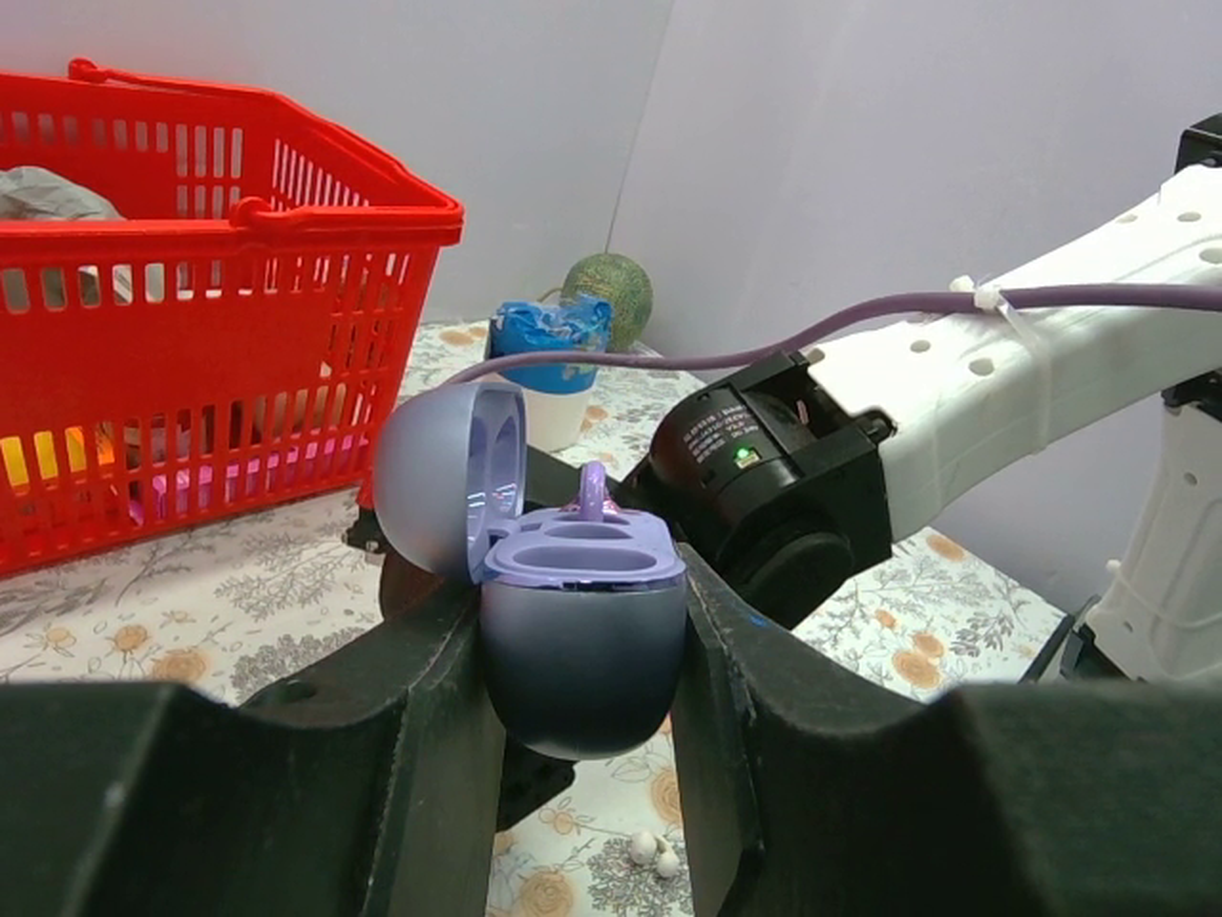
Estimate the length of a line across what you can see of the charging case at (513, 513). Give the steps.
Actual span ≈ 5.2 cm
Edges: (435, 388), (652, 734)
Apparent span = √((652 − 435)² + (734 − 388)²) = 408 px
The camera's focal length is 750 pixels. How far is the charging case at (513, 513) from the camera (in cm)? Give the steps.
Distance = focal length × actual span / apparent span = 750 × 5.2 / 408 = 9.6 cm
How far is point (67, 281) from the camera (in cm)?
37.3
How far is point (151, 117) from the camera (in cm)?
60.6
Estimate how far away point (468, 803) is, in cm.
9.9
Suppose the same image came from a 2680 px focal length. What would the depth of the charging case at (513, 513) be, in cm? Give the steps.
Distance = focal length × actual span / apparent span = 2680 × 5.2 / 408 = 34.2 cm
